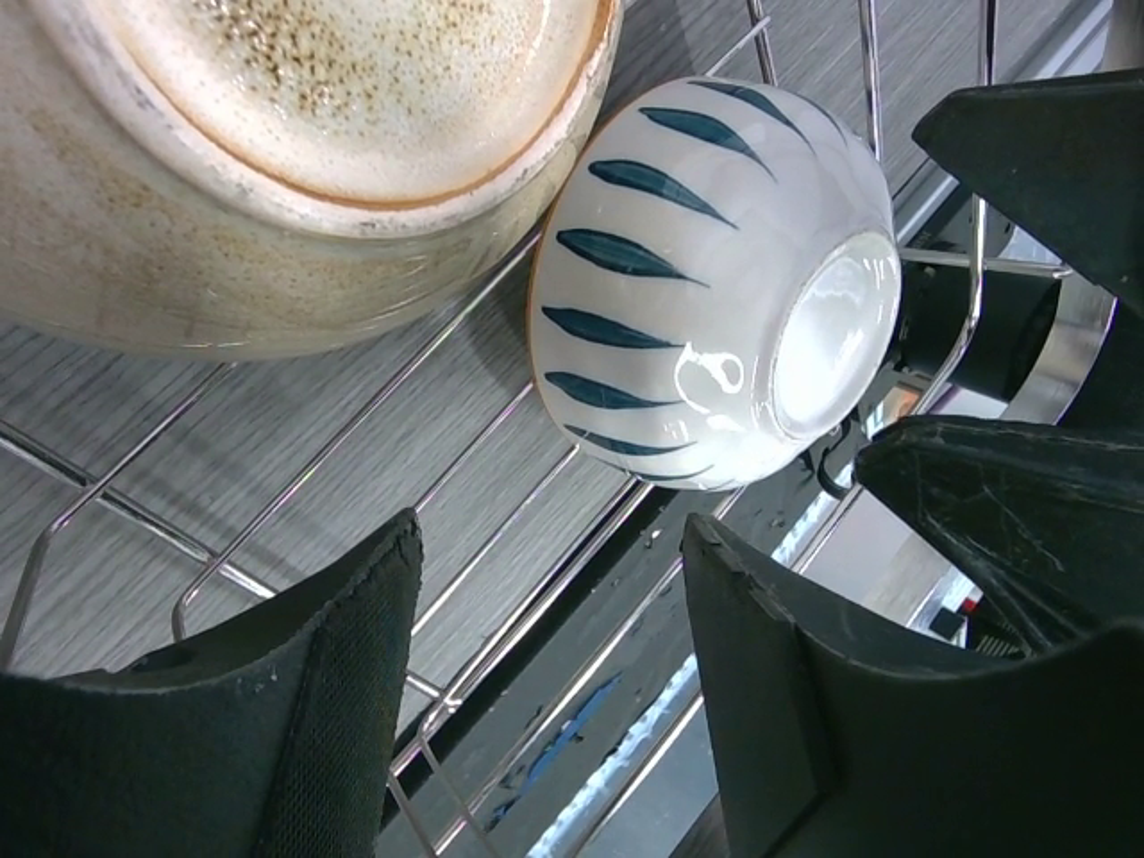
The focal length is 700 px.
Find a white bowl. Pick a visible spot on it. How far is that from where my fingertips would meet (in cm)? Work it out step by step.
Where the fingertips would meet: pixel (557, 519), depth ≈ 14.9 cm
White bowl: pixel (712, 302), depth ≈ 14.8 cm
Ahead = object depth − fingertip depth = 14.8 − 14.9 = -0.1 cm
Right of the fingertips ≈ 3.3 cm
Down from the fingertips ≈ -4.6 cm
Straight-line distance = √(ahead² + right² + down²) = √((-0.1)² + 3.3² + (-4.6)²) = 5.7 cm
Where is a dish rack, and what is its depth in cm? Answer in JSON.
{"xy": [97, 487], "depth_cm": 14.8}
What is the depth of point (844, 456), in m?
0.381
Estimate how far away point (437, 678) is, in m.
0.248
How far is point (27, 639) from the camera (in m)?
0.151
